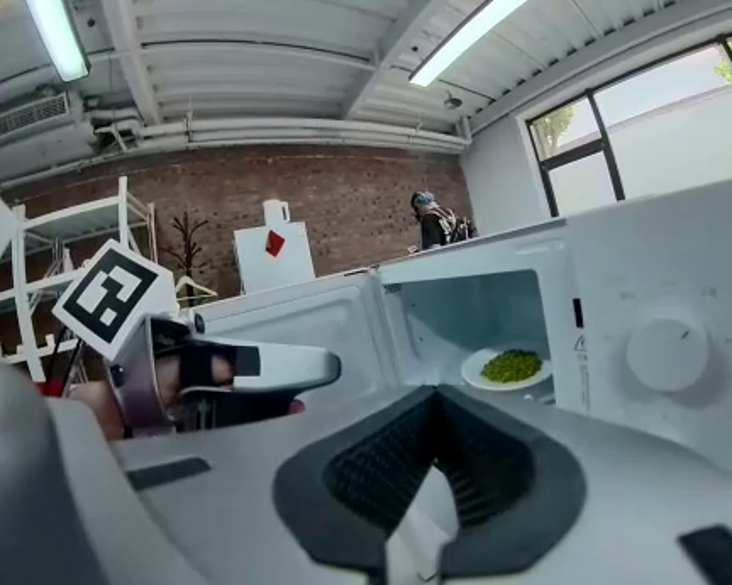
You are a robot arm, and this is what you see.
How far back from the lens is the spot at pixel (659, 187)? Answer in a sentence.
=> Along the camera's viewing axis, the spot at pixel (659, 187) is 1197 mm out.
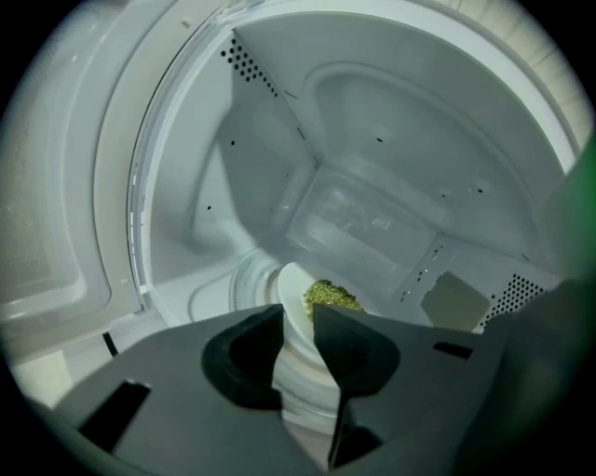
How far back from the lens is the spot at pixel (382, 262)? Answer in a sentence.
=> Along the camera's viewing axis, the spot at pixel (382, 262) is 259 mm out.
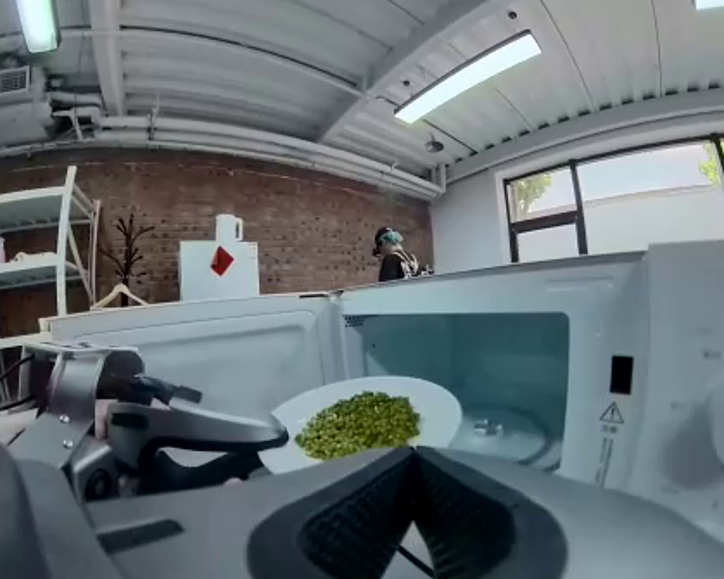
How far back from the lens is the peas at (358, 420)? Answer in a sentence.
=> Along the camera's viewing axis, the peas at (358, 420) is 170 mm out.
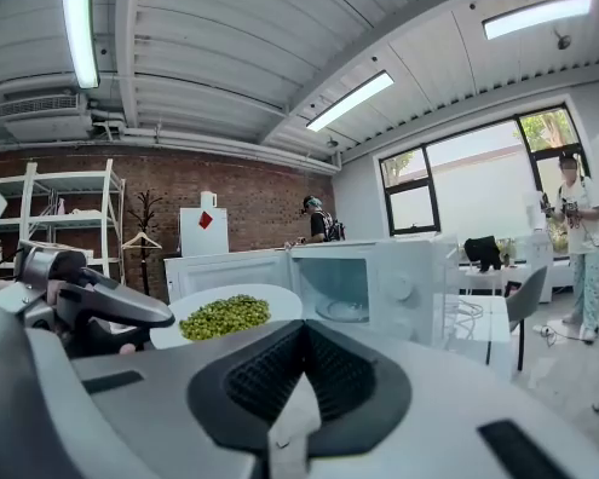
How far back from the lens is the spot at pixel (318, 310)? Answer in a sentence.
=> Along the camera's viewing axis, the spot at pixel (318, 310) is 501 mm out.
